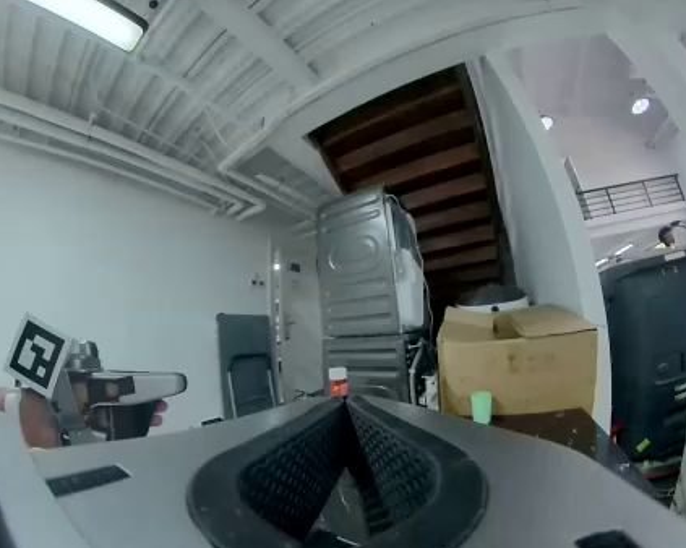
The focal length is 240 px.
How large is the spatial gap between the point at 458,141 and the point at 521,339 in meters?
1.655

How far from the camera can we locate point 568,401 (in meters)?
0.556

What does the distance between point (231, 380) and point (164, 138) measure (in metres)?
2.256

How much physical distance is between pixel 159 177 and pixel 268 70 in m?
1.340

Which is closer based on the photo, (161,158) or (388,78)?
(388,78)

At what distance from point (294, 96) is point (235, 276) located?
1825 millimetres

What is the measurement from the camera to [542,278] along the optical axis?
1.287m

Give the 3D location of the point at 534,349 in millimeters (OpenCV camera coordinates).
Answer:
(598, 240, 629)

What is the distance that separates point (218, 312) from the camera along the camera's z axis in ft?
7.443

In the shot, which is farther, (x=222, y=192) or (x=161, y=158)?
(x=222, y=192)

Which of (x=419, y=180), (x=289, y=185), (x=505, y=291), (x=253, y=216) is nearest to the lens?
(x=505, y=291)

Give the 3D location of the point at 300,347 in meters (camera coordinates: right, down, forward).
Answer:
(-0.545, 0.948, 3.066)

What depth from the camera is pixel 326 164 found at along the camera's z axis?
6.552 ft

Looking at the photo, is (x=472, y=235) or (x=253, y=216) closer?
(x=472, y=235)

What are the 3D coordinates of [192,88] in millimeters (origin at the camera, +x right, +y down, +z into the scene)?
(-1018, -1228, 1260)

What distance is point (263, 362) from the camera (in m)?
2.427

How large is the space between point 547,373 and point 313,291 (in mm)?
3101

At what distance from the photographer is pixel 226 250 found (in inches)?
98.13

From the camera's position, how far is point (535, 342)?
0.626 meters

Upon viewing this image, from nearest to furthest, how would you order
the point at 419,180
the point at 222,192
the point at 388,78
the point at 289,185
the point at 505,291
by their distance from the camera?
the point at 388,78 < the point at 505,291 < the point at 419,180 < the point at 222,192 < the point at 289,185

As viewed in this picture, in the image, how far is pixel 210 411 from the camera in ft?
6.286

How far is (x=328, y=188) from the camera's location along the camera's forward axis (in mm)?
2438

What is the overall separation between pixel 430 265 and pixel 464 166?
1129mm
